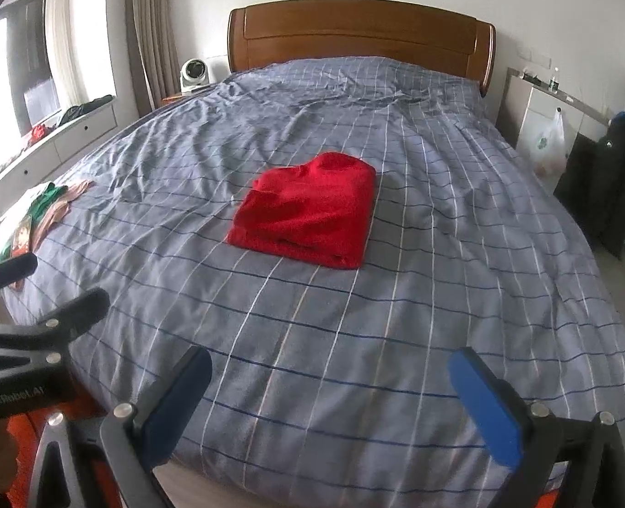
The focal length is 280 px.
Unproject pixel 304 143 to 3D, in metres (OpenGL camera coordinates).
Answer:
(-0.022, 0.263, -0.638)

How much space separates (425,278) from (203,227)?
323 millimetres

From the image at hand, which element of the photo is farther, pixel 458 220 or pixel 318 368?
pixel 458 220

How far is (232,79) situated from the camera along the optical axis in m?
1.47

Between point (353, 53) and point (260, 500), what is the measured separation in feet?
6.44

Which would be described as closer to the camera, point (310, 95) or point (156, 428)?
point (156, 428)

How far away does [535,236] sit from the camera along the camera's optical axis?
1.253 ft

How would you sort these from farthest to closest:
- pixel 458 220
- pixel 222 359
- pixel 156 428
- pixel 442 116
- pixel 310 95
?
1. pixel 310 95
2. pixel 442 116
3. pixel 458 220
4. pixel 222 359
5. pixel 156 428

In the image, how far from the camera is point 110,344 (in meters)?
0.28

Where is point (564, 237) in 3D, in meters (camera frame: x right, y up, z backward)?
(0.461, 0.039, -0.364)

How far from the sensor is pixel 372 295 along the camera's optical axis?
312 millimetres

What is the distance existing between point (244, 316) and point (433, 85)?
4.919 feet

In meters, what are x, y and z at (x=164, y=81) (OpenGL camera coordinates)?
(-1.302, 1.508, -1.870)

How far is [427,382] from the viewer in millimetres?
235

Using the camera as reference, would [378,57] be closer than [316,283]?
No

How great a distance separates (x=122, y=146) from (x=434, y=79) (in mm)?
1495

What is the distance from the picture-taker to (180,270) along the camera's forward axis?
343mm

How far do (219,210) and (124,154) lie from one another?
20.34 inches

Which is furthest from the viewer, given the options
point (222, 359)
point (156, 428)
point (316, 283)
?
point (316, 283)

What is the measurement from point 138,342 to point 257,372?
157mm

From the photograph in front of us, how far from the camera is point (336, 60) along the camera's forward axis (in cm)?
131.0

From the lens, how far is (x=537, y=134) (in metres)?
1.11

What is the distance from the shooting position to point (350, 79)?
1202 millimetres
